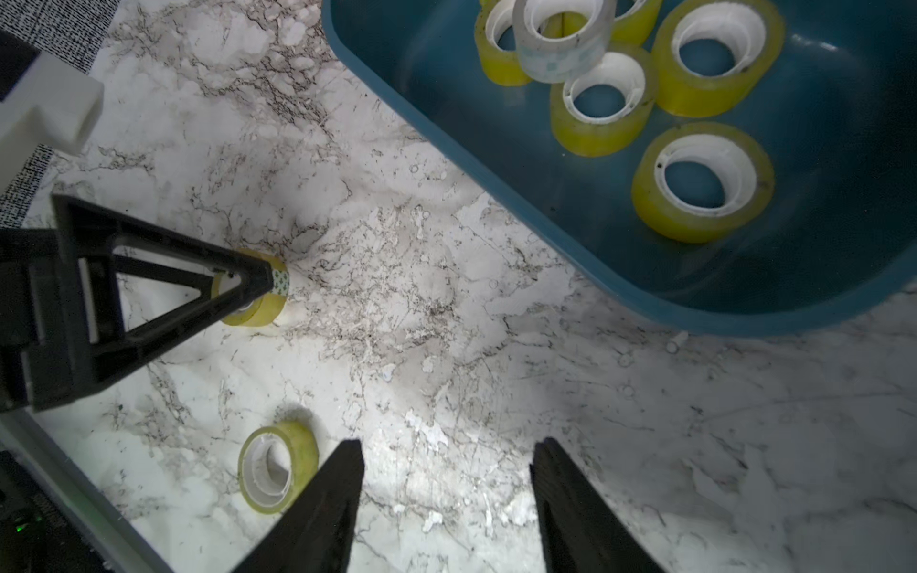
> The tape roll at (711, 144): left or right of the hand?
Right.
> up or down in the picture so the gripper points at the tape roll at (711, 144)
Up.
> how far ahead of the gripper tips is the tape roll at (711, 144) along its axis
~8.9 centimetres.
